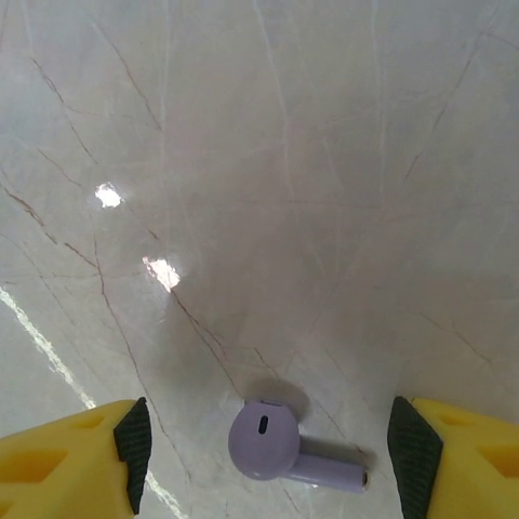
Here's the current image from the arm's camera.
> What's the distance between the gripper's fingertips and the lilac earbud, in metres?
Around 0.003 meters, I'd say.
